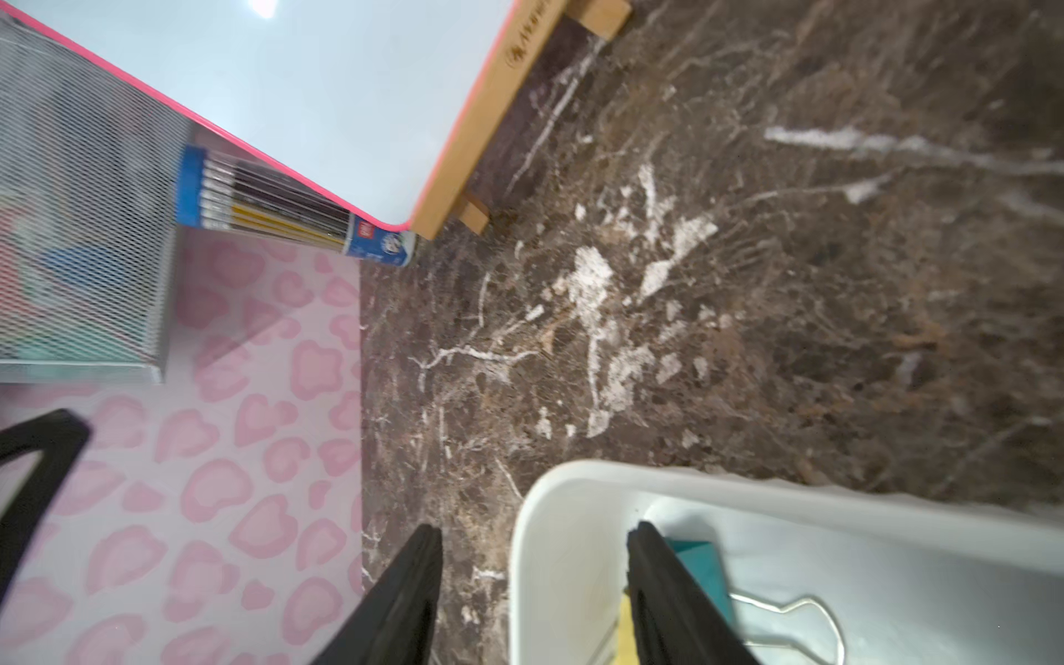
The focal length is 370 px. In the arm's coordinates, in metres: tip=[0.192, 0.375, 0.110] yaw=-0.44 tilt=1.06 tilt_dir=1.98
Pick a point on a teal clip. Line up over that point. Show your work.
Teal clip: at (697, 556)
Spot straight below the gripper: (722, 490)
Error right in the picture ≈ -0.004 m
Error up in the picture ≈ -0.022 m
Picture right, in the arm's axes = (cos(yaw), sin(yaw)) = (cos(-0.44), sin(-0.44)) = (0.905, -0.426)
Picture up, in the arm's axes = (-sin(yaw), cos(yaw)) = (0.426, 0.905)
Move = error right * picture right + error up * picture up = -0.004 * (0.905, -0.426) + (-0.022) * (0.426, 0.905) = (-0.013, -0.018) m
New position = tip + move = (0.192, 0.375) + (-0.013, -0.018) = (0.179, 0.357) m
Length of the move = sqrt((-0.013)^2 + (-0.018)^2) = 0.022 m
Lined up already (within 0.02 m)? 0.022 >= 0.02, so no
